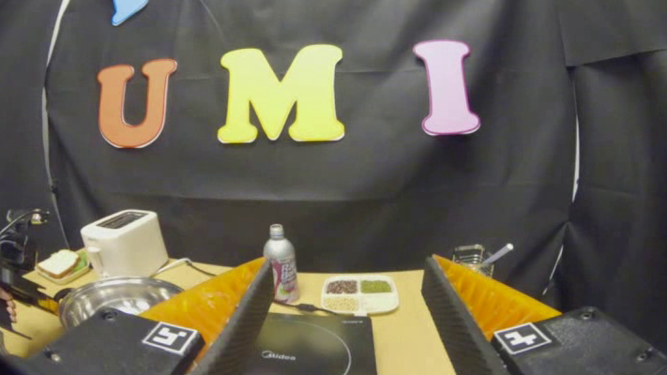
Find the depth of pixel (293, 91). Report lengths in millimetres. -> Around 800 mm
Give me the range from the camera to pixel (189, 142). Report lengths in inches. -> Around 31.8 in
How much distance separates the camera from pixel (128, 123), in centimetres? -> Around 76.2 cm
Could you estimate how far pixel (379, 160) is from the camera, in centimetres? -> Around 79.3 cm
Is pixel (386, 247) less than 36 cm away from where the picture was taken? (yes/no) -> No
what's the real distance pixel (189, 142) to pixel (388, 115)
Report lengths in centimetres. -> Around 57.7 cm
